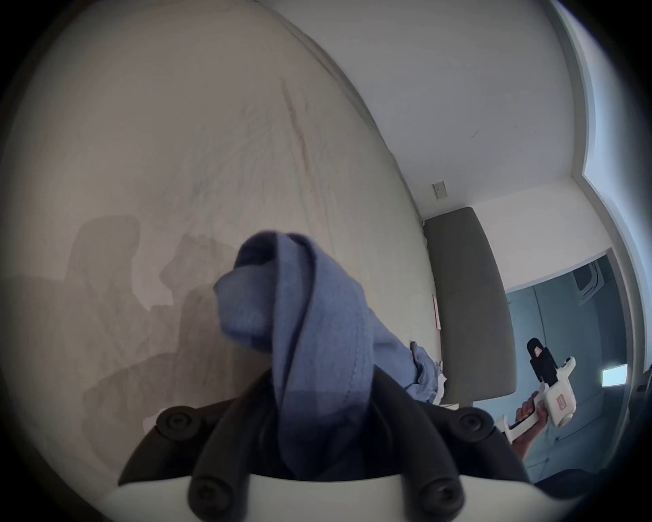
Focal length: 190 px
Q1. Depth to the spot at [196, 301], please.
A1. The depth is 106 mm.

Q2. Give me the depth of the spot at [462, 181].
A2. 1227 mm or so.

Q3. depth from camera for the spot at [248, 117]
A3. I'd say 173 mm.

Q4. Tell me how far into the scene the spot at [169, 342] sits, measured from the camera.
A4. The spot at [169, 342] sits about 85 mm away.

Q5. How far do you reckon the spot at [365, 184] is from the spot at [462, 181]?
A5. About 1346 mm.

